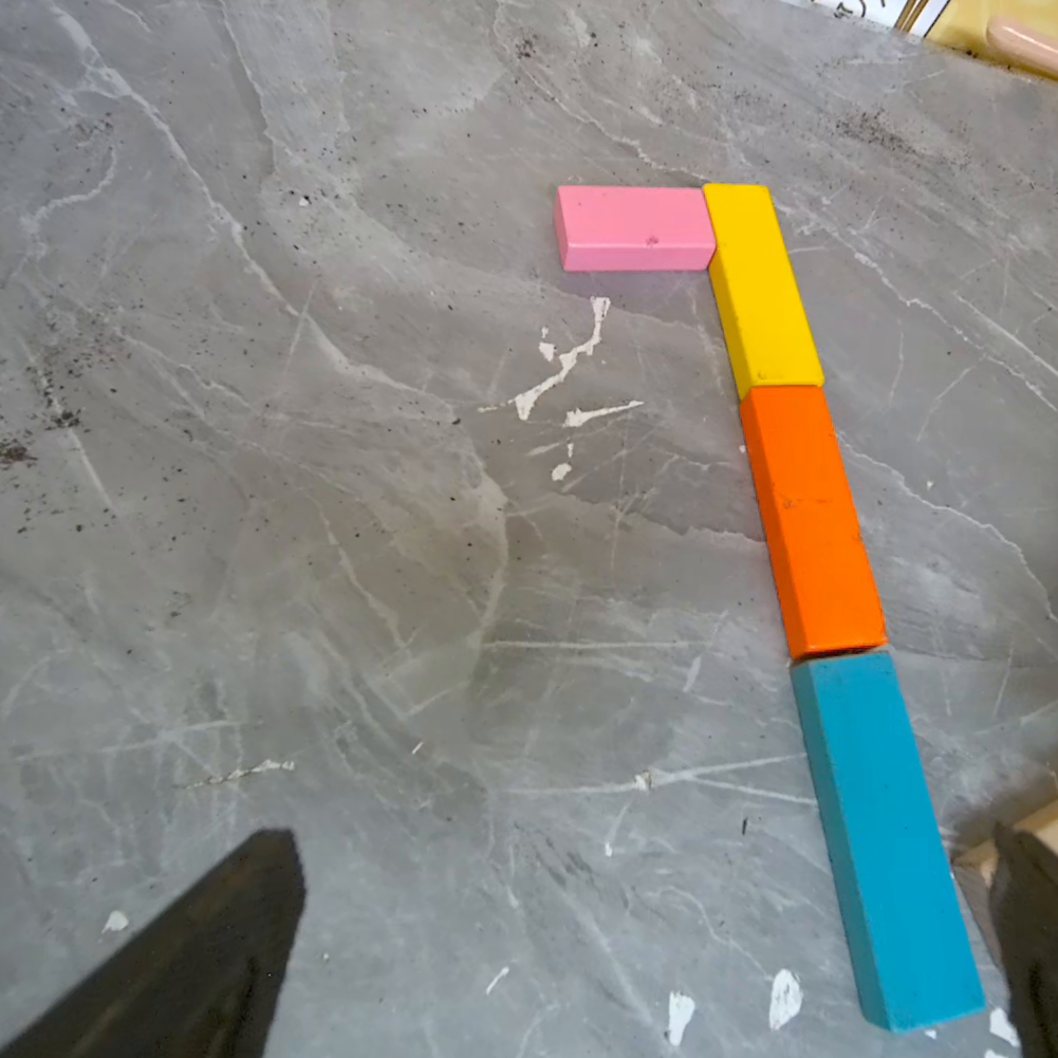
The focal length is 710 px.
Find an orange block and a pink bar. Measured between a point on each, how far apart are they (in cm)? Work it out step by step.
Orange block: at (833, 619), depth ≈ 22.7 cm
Pink bar: at (622, 228), depth ≈ 27.2 cm
Gap in the image plane ≈ 14.8 cm
Depth gap = 27.2 - 22.7 = 4.5 cm
Distance = √(gap in the image plane² + depth gap²) = √(14.8² + 4.5²) = 15.5 cm
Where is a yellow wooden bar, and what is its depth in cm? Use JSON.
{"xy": [769, 342], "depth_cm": 26.6}
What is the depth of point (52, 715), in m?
0.182
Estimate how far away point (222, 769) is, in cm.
18.5
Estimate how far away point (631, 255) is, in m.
0.273
